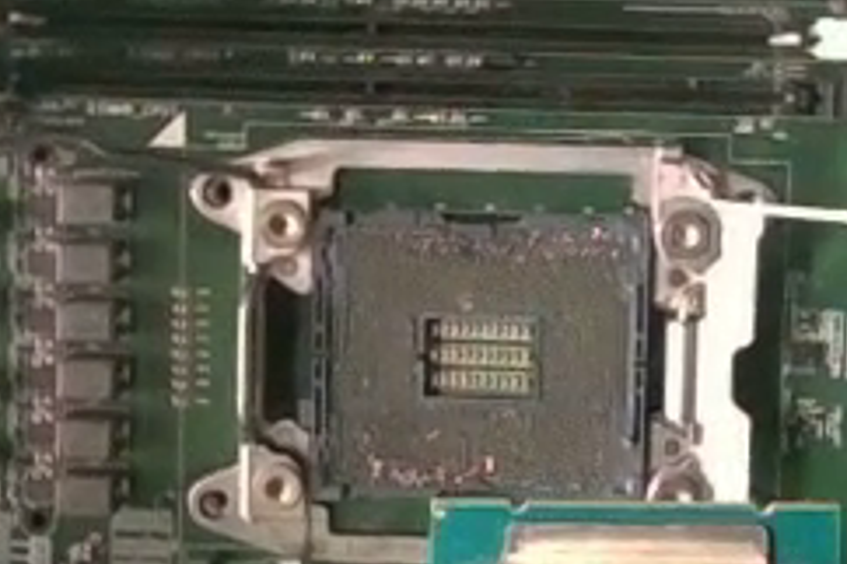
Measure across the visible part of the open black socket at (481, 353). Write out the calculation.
True size ≈ 6.7 cm
Opposite edges: (267, 353), (645, 353)
Size in the image = 645 - 267 = 378 px
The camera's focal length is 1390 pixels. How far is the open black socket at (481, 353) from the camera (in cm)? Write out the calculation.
Depth = focal length · true size / size in the image = 1390 · 6.7 / 378 = 24.6 cm
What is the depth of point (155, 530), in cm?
25.0
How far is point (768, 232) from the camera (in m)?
0.248
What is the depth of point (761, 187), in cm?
24.6
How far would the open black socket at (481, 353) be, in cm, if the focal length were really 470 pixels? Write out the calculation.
Depth = focal length · true size / size in the image = 470 · 6.7 / 378 = 8.3 cm
